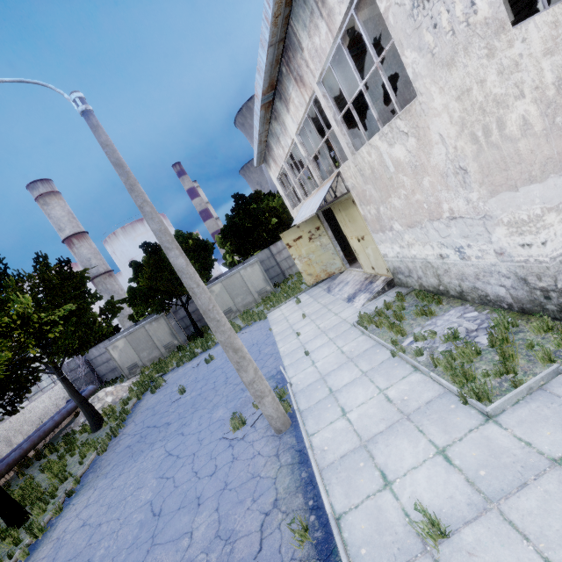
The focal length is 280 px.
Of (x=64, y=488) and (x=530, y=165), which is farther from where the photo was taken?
(x=64, y=488)

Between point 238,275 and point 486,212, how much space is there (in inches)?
767

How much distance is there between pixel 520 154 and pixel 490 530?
577cm

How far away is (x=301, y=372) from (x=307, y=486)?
13.6ft

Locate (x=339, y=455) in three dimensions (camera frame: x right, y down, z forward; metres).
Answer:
(1.15, 3.44, 5.55)

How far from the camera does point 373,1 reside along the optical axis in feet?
23.7

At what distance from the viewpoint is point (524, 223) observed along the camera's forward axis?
17.4 feet

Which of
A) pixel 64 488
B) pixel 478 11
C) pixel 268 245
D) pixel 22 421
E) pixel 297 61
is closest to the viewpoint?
pixel 478 11

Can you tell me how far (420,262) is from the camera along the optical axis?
30.5 feet

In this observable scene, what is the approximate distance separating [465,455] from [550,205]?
466cm

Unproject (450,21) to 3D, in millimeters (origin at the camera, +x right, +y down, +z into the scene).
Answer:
(2785, -4275, 4629)

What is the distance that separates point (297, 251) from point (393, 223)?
9.07m

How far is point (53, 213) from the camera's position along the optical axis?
65.0 meters

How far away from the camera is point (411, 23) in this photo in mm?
5246

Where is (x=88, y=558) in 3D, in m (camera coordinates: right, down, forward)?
(-4.52, 6.50, 6.59)

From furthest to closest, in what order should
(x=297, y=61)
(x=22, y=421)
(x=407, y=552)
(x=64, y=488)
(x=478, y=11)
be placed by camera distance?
1. (x=22, y=421)
2. (x=64, y=488)
3. (x=297, y=61)
4. (x=478, y=11)
5. (x=407, y=552)

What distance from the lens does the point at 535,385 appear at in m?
4.68

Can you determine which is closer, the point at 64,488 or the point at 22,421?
the point at 64,488

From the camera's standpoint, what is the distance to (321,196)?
37.9 feet

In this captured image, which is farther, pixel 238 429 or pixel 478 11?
pixel 238 429

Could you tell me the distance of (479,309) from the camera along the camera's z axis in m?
7.49

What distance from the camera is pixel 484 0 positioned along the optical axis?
15.3ft

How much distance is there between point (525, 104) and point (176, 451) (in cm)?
1206
